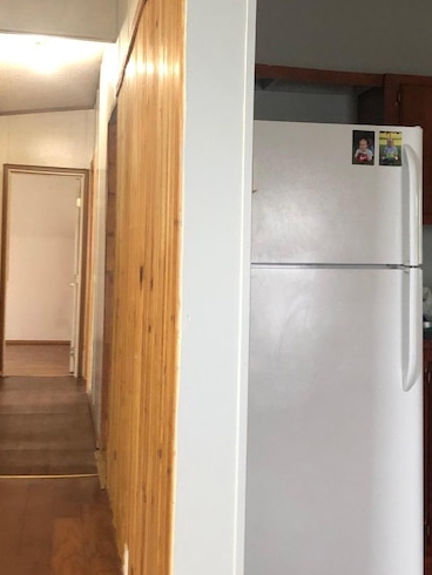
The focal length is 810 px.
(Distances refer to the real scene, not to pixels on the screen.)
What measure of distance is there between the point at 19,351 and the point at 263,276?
726 centimetres

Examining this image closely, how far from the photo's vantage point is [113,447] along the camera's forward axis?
3.56 m

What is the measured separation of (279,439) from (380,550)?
0.54 meters

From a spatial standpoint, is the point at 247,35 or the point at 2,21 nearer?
the point at 247,35

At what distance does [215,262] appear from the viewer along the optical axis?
5.85 ft

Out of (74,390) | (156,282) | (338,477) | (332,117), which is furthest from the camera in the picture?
(74,390)

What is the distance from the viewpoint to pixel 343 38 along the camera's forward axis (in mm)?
3696

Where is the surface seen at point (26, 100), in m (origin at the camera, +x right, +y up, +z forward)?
(-1.67, 1.65, 7.16)

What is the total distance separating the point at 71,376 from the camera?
7809mm

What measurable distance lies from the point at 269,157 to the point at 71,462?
97.3 inches

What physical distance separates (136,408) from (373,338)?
0.85 m

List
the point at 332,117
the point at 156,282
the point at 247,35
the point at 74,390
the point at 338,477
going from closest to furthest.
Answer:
the point at 247,35 → the point at 156,282 → the point at 338,477 → the point at 332,117 → the point at 74,390

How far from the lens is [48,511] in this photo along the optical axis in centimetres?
372

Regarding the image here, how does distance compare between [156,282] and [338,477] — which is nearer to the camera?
[156,282]

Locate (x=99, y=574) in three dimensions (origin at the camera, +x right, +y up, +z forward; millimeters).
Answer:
(-417, -1032, 3011)

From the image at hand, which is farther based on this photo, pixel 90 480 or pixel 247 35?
pixel 90 480

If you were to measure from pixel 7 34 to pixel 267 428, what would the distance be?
2.87 metres

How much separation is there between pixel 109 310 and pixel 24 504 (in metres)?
1.01

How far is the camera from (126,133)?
3.32m

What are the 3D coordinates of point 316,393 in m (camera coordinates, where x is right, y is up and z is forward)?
(0.34, -0.36, 2.77)

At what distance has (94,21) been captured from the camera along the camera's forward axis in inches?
170

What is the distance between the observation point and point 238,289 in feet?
5.91

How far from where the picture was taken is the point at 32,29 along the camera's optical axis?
4.27 metres
